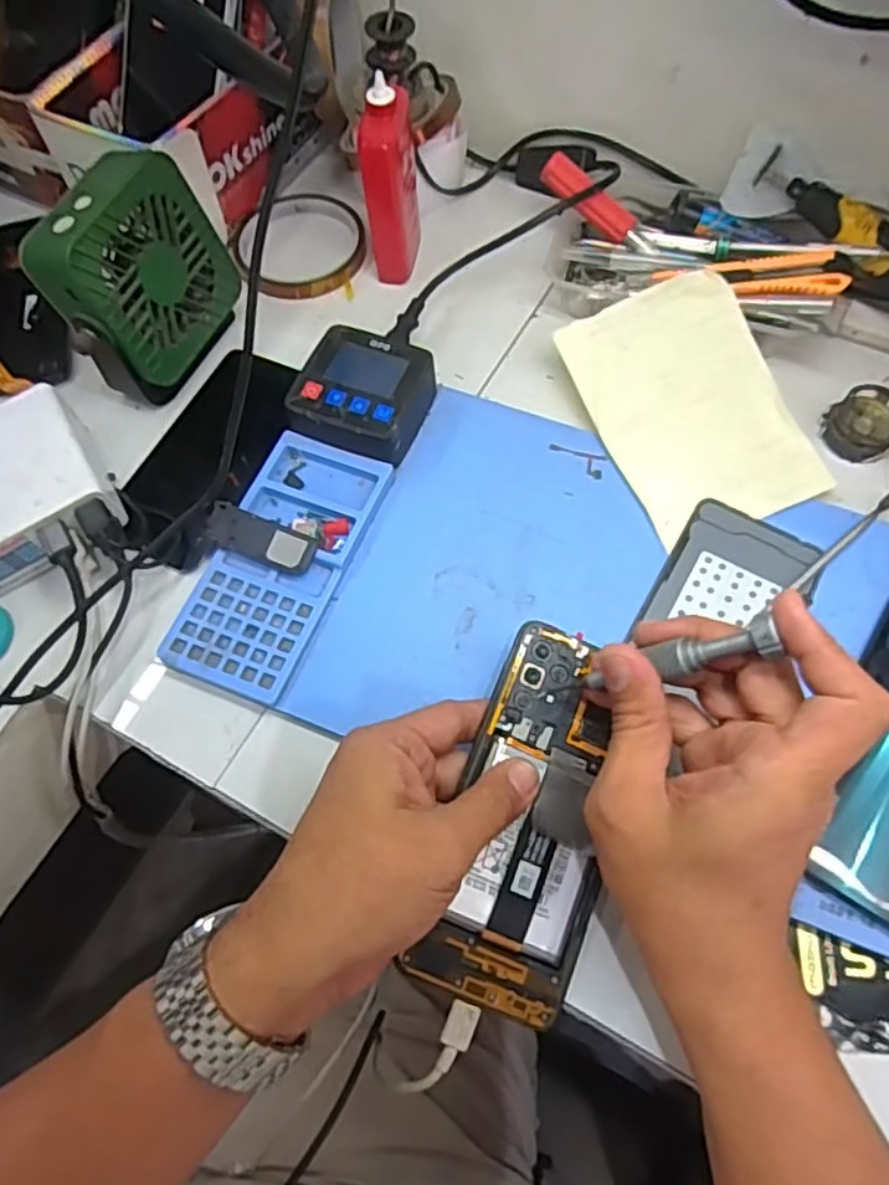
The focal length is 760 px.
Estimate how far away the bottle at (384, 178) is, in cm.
48.1
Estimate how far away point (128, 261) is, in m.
0.411
